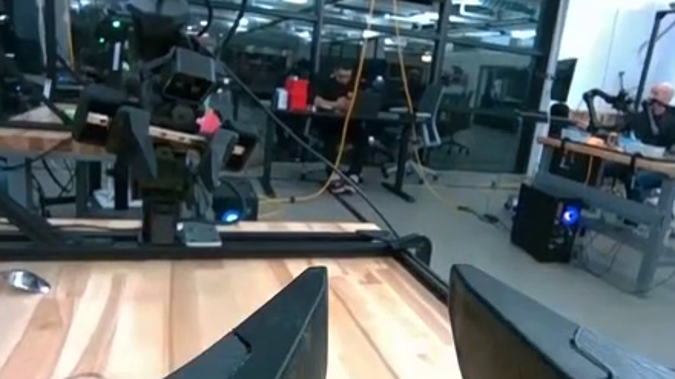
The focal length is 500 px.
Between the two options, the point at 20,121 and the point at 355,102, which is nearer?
the point at 20,121

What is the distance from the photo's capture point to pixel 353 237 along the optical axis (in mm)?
867

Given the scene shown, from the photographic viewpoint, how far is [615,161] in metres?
3.142

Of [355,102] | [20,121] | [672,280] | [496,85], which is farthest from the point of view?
[496,85]

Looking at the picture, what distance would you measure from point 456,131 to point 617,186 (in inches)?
83.82

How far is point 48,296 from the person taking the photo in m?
0.575

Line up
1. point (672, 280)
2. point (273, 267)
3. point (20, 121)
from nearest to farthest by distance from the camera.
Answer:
point (273, 267), point (20, 121), point (672, 280)

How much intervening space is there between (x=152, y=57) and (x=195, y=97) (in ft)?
0.213

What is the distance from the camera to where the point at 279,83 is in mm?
4763

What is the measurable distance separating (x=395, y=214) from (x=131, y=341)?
392.3cm

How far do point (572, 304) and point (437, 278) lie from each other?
2.530m

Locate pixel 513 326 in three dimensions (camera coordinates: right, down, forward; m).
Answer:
(0.028, 0.022, 0.079)

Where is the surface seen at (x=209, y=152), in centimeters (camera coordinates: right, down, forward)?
(-13.6, -3.9, 53.8)

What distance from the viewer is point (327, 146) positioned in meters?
4.751

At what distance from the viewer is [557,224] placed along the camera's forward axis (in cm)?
341.3

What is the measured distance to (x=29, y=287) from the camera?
58.8 centimetres

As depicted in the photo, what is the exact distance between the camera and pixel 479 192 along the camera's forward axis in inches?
205.27

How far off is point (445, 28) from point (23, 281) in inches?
193.22

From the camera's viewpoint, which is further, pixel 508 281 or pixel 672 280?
pixel 672 280

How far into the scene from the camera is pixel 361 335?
1.855 ft

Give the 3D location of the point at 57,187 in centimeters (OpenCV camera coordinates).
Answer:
(-134.8, -0.5, 243.6)

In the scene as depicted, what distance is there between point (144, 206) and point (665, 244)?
3522 mm

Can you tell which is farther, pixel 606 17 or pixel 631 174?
pixel 606 17
